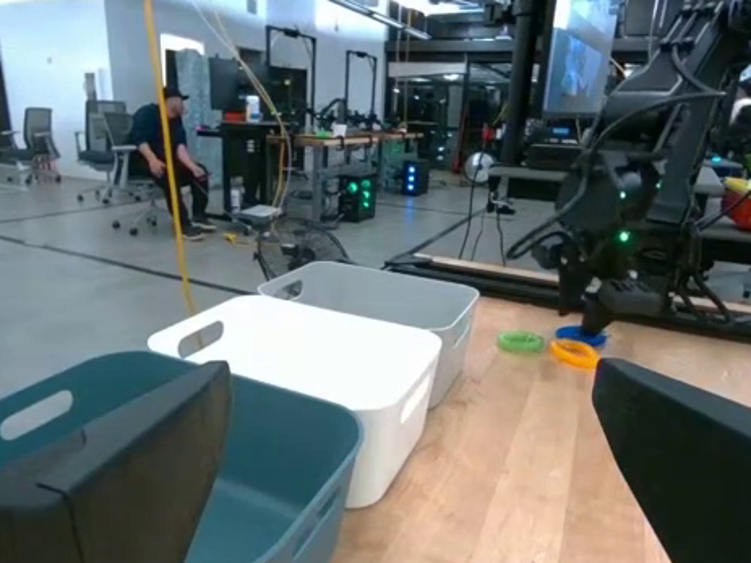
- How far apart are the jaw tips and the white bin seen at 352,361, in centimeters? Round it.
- Approx. 35 cm
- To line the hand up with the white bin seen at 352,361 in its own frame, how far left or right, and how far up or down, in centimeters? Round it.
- 2 cm left, 16 cm down
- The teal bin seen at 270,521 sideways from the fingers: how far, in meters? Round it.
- 0.07 m left
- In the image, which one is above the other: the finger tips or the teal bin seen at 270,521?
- The finger tips
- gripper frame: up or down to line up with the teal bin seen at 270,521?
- Down
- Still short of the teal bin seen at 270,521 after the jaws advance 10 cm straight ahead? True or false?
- True
